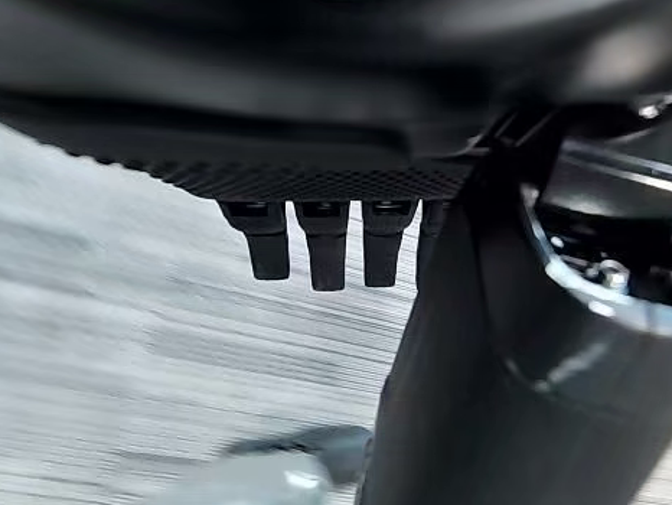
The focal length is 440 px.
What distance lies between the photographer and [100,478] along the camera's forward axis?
524 mm

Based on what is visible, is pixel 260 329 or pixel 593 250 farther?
pixel 260 329

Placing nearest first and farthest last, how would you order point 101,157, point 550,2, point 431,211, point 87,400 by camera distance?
1. point 550,2
2. point 101,157
3. point 431,211
4. point 87,400

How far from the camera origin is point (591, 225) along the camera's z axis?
6.2 centimetres

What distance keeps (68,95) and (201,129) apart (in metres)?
0.016

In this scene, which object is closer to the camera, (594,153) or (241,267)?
(594,153)

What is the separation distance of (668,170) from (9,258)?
0.643 meters

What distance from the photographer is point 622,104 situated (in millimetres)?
57

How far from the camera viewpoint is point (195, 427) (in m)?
0.544

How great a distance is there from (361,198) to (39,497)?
602mm

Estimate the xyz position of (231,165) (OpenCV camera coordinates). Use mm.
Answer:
(-18, -15, 76)

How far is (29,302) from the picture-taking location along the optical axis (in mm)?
539

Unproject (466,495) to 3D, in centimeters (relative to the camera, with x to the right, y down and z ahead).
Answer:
(2.4, 4.4, 7.8)

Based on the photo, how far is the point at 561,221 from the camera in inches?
2.50

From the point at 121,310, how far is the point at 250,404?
0.192 meters

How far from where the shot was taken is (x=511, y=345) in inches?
2.46

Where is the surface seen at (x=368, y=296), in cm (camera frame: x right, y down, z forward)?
(4.6, 6.1, 60.3)

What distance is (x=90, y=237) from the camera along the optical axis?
0.557 m

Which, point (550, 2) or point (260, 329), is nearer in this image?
point (550, 2)

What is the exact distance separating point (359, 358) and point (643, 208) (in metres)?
0.552

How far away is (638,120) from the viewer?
0.058 metres

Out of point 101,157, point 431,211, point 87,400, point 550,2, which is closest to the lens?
point 550,2

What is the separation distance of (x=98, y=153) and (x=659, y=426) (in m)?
0.092
